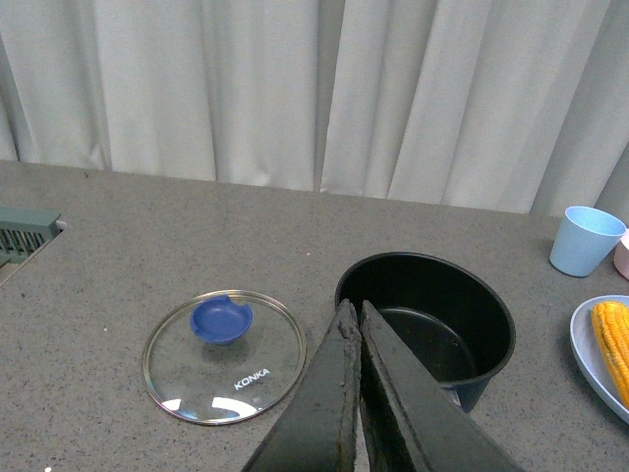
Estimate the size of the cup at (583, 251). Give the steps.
Actual size ≈ 10.6 cm
Edges: (575, 276), (599, 210)
Size in pixels = √((599 − 575)² + (276 − 210)²) = 70 px
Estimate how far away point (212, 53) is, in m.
0.62
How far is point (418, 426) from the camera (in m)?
0.06
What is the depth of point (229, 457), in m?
0.33
